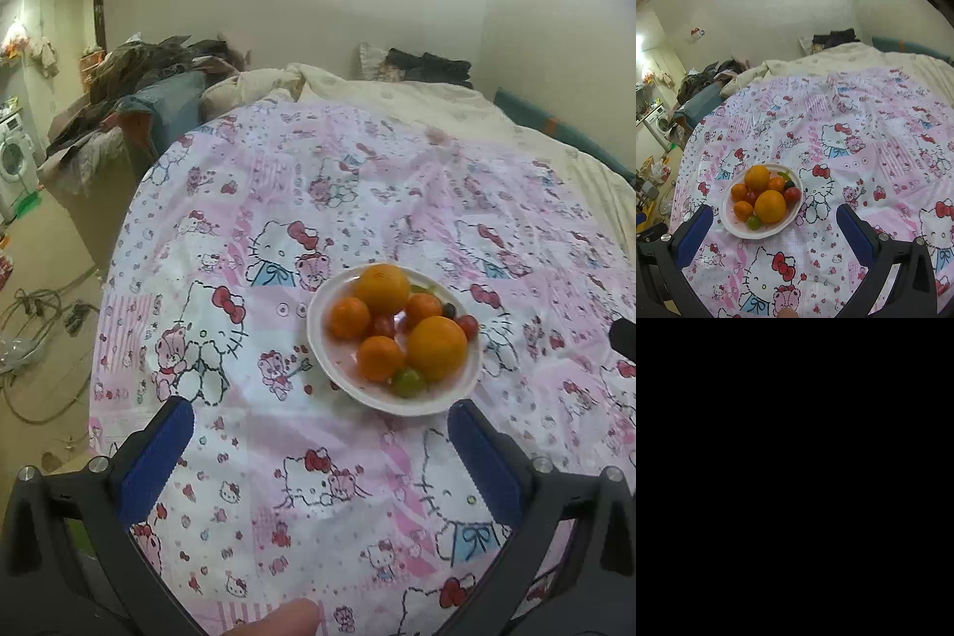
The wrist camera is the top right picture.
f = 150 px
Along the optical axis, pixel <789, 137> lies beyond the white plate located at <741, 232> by 7.1 inches.
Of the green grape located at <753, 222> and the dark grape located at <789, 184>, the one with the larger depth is the dark grape.
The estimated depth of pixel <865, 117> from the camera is 16.3 inches.
